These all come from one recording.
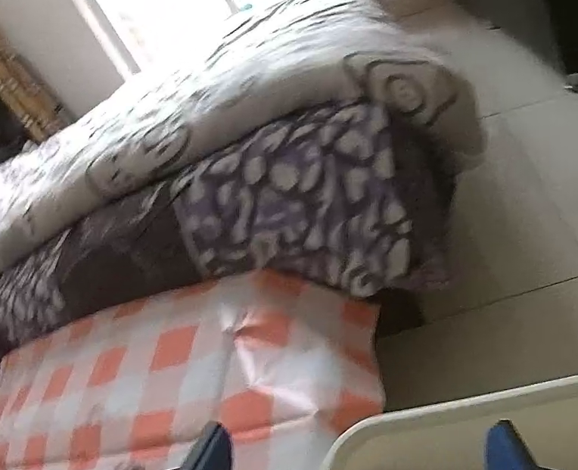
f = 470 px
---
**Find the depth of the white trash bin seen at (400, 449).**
approximately 308 millimeters

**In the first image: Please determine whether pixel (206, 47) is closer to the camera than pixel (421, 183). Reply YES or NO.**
NO

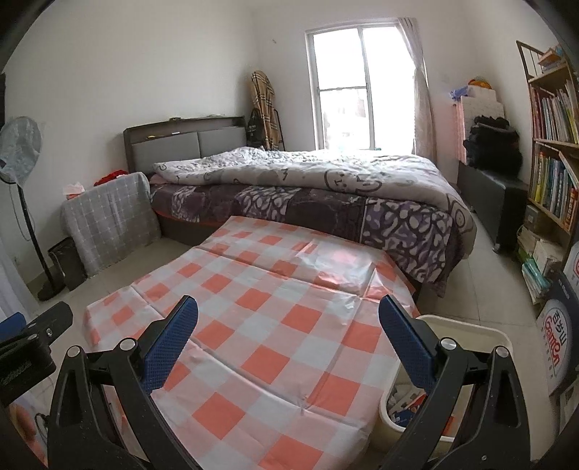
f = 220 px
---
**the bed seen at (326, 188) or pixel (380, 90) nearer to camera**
the bed seen at (326, 188)

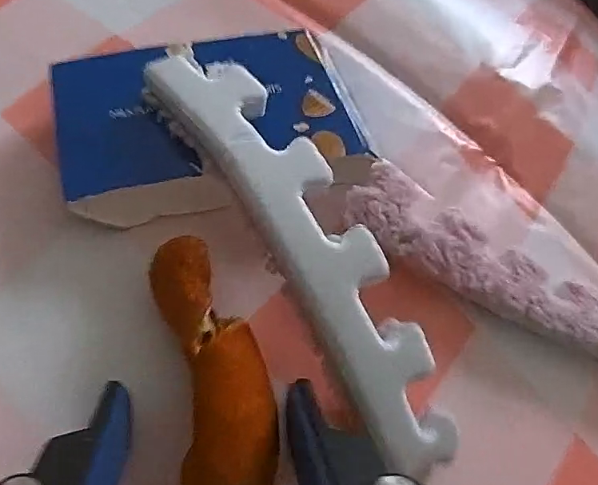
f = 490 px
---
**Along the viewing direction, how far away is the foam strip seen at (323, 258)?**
approximately 122 millimeters

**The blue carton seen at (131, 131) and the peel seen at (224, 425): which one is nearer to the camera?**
the peel

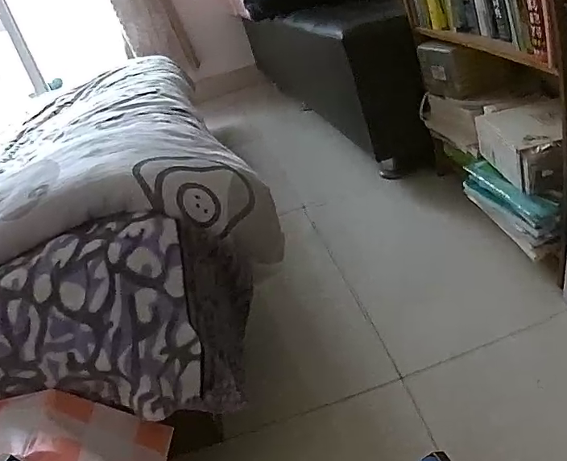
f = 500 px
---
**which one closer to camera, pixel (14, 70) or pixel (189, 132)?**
pixel (189, 132)

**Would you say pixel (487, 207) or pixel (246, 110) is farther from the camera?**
pixel (246, 110)

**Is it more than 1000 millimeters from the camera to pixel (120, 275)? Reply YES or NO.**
NO

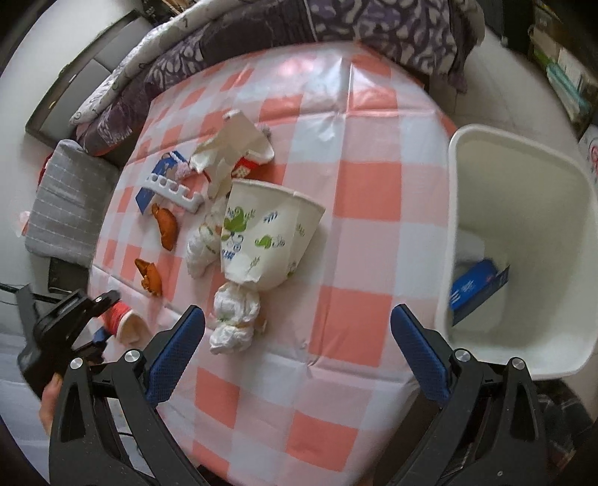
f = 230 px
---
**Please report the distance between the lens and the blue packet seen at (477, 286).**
approximately 296 millimeters

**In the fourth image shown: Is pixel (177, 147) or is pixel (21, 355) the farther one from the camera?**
pixel (177, 147)

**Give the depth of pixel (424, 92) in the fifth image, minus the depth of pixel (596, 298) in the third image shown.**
58 millimeters

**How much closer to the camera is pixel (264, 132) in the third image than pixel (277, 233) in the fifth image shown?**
32 millimeters

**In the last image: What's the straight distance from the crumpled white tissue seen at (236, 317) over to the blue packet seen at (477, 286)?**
approximately 369 millimeters

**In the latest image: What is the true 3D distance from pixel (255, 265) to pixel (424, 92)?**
approximately 298 millimeters

